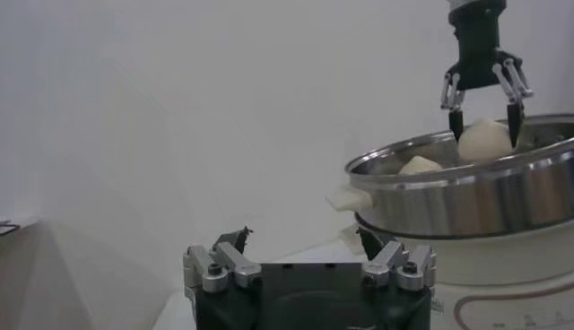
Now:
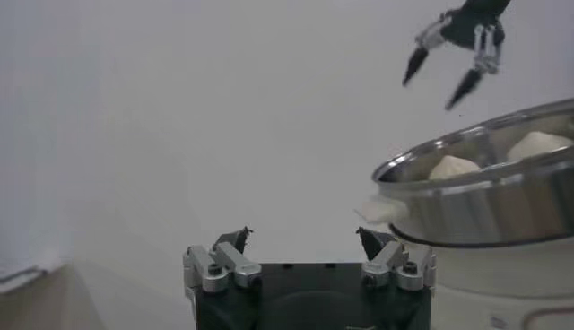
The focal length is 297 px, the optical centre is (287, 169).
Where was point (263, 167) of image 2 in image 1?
[246, 148]
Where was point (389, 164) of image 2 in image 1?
[363, 158]
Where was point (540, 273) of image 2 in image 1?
[477, 264]
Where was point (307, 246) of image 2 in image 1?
[280, 228]
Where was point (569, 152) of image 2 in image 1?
[515, 161]
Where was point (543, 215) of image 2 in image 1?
[487, 215]
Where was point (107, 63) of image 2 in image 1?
[98, 24]
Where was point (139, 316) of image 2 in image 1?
[109, 279]
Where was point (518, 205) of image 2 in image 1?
[468, 204]
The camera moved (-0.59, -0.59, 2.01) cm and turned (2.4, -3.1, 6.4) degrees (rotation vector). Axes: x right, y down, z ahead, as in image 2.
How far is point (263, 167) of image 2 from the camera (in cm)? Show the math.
Same point in image 1: (246, 148)
Lens distortion: small
With the camera's turn undone = (246, 148) rotated by (-2.4, 3.1, -6.4) degrees = (261, 164)
Shift in y = 164 - 167 = -3 px, too small to triangulate
Depth ≈ 65.0 cm
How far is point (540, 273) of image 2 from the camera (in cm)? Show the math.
Same point in image 1: (477, 264)
Lens distortion: small
With the camera's turn undone = (477, 264) rotated by (-2.4, 3.1, -6.4) degrees = (514, 258)
Shift in x = 514 - 540 = -26 px
Pixels from centre = 514 - 287 = 227 px
Depth = (focal length · move right - pixels from centre · move ahead) / shift = (297 · (-0.59) - 227 · 2.01) / (-26) = (-175.23 - 456.27) / (-26) = -631.5 / (-26) = 24.3 cm
